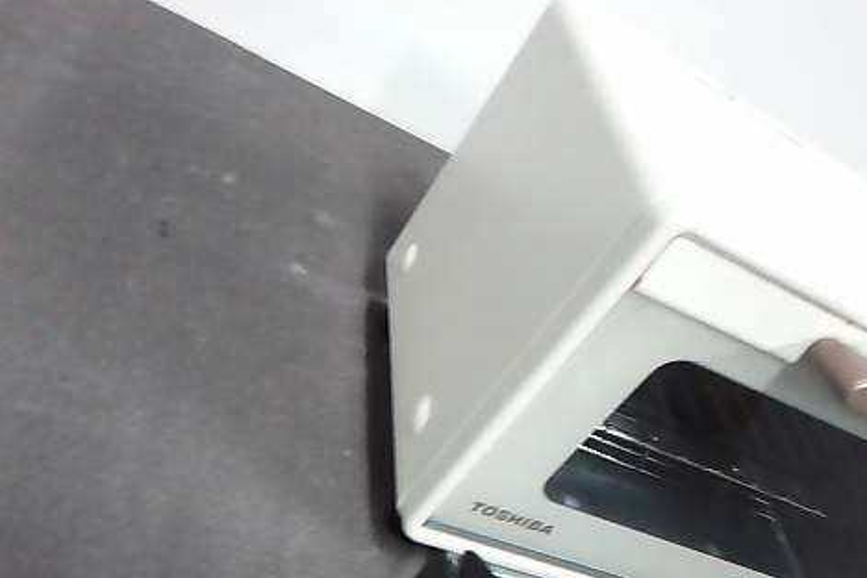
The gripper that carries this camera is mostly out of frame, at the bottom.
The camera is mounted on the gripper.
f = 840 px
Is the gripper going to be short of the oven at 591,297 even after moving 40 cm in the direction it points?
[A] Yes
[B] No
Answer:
[B] No
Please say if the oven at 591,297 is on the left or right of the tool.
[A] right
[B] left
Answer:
[A] right
